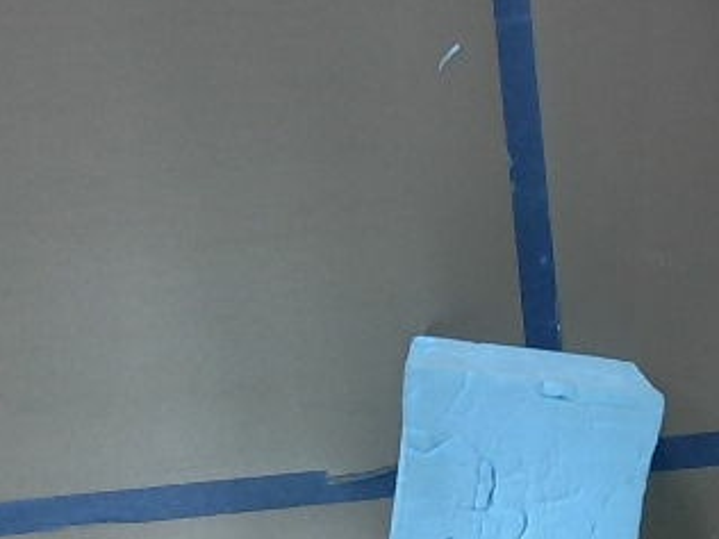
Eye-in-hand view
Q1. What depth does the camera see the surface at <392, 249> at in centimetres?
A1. Roughly 29.7 centimetres.

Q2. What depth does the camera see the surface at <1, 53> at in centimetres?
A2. Roughly 30.5 centimetres.

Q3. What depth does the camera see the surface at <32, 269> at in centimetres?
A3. Roughly 31.0 centimetres.

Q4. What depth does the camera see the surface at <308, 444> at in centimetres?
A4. Roughly 30.5 centimetres.

